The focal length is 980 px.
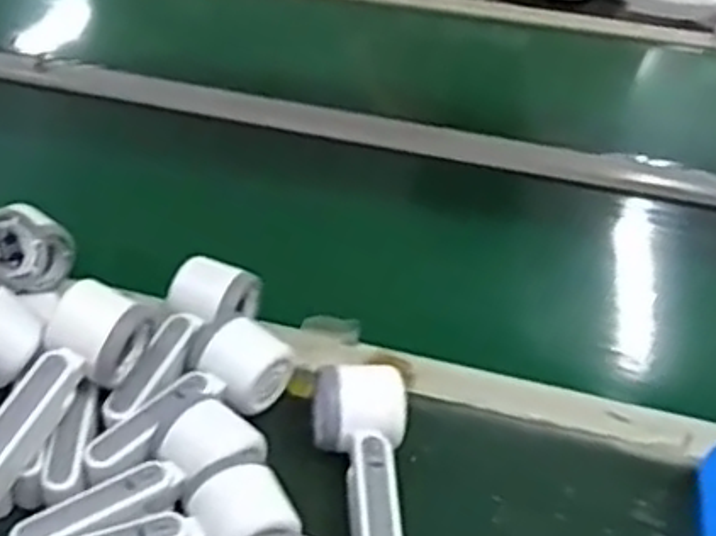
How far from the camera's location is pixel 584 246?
1.712 metres

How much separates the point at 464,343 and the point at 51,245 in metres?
1.108

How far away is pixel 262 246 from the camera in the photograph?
5.054 feet

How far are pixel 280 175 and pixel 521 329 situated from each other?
52.4 cm

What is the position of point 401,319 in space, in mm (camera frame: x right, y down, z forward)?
(69, 90, 1697)

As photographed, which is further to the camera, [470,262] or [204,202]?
[470,262]

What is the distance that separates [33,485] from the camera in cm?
57.6

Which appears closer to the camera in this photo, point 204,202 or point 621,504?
point 621,504

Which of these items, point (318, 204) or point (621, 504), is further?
point (318, 204)

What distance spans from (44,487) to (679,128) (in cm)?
104.8

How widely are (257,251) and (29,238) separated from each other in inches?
33.62

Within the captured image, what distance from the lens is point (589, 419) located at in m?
0.723

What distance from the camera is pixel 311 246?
158.1cm

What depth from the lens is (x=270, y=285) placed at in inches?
62.47

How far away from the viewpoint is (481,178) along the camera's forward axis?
1601 mm

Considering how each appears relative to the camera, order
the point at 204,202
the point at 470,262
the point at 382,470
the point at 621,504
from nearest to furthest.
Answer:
the point at 382,470
the point at 621,504
the point at 204,202
the point at 470,262

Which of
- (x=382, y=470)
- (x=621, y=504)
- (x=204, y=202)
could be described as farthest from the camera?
(x=204, y=202)

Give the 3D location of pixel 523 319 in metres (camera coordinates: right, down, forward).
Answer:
(0.274, 0.092, 1.739)

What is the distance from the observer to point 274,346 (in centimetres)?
66.9

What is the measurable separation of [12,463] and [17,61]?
2.053 feet

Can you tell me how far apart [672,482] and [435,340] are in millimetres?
1046

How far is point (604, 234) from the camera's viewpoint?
1717 millimetres

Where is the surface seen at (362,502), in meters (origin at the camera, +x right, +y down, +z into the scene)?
(0.002, 0.142, 0.593)
